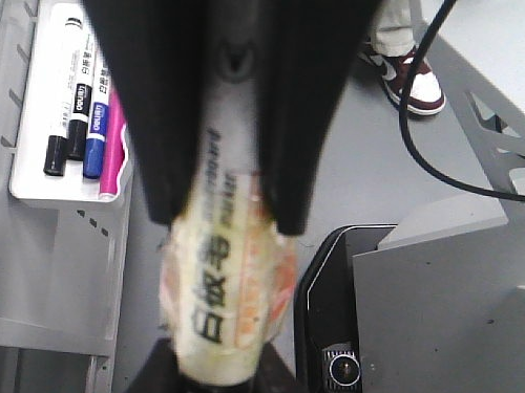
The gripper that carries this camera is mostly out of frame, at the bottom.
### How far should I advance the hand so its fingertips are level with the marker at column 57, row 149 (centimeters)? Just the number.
32

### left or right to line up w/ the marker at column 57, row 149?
left

